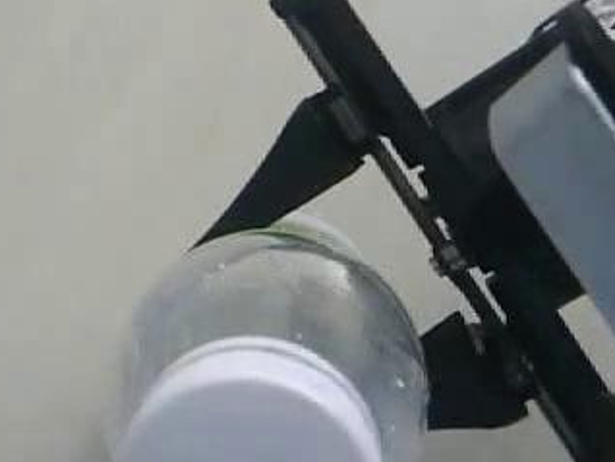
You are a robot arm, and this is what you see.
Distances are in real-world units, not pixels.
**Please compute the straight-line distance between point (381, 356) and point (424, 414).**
1.9 centimeters

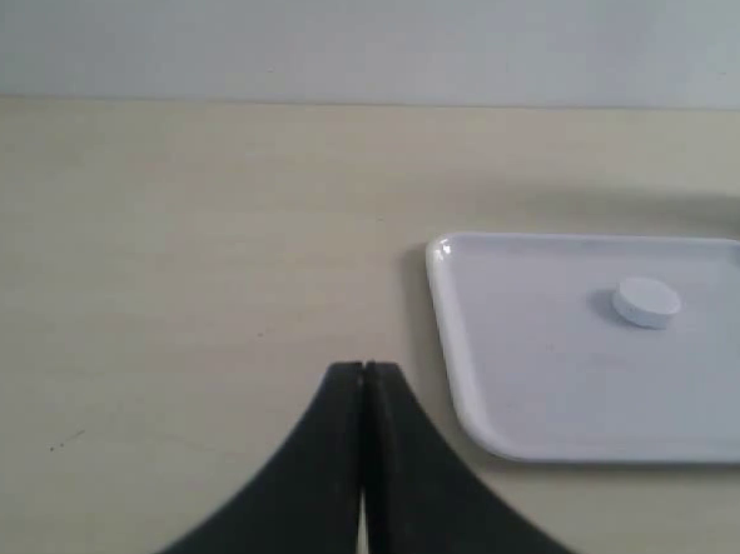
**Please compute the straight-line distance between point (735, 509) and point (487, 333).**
15.9 centimeters

